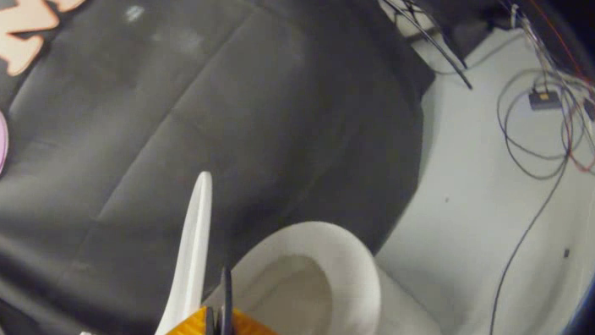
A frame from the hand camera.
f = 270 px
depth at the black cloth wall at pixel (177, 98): 0.445 m
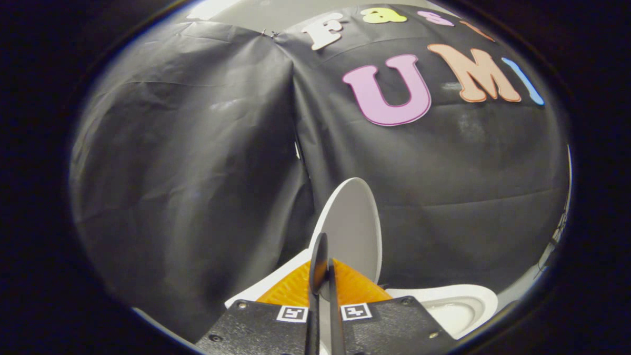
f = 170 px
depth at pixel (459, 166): 0.364 m
